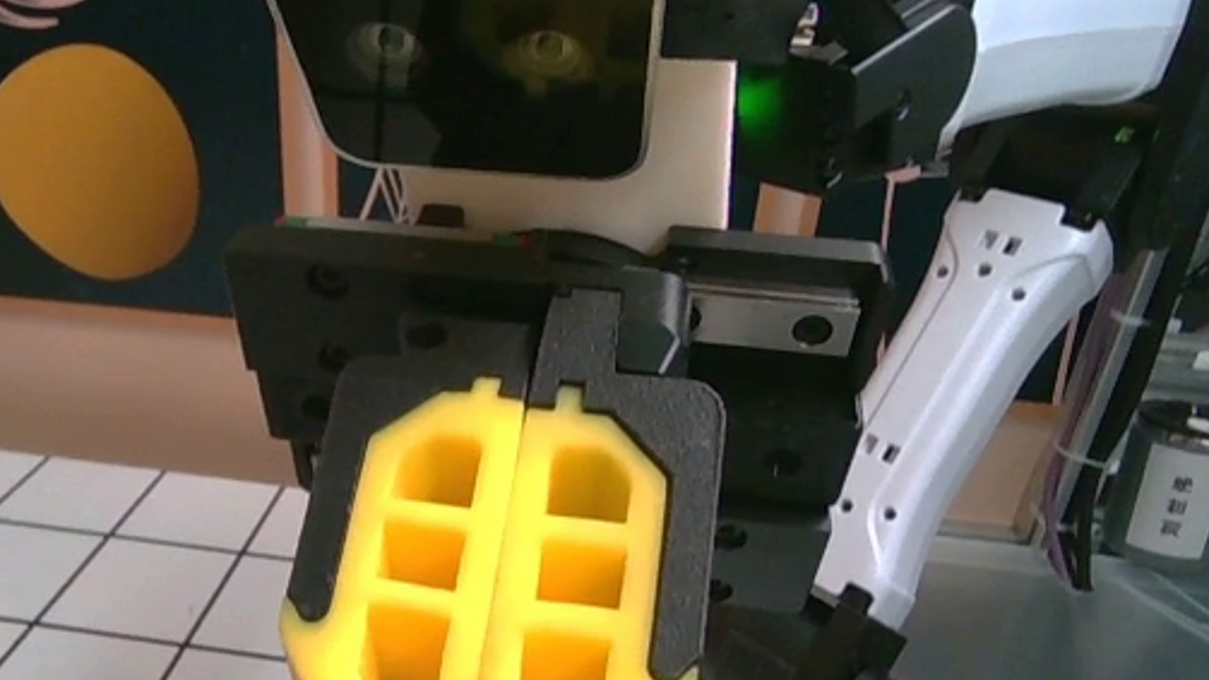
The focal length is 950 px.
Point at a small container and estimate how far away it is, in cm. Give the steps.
Pixel: (1188, 467)
Edge pixels: (1156, 567), (1205, 406)
Size in the image = sqrt((1205 - 1156)^2 + (567 - 406)^2) = 168 px
True size ≈ 12.3 cm
Distance = focal length * true size / size in the image = 950 * 12.3 / 168 = 69.6 cm
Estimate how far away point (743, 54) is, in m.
0.11
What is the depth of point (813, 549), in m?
0.17
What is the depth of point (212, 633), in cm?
59.9
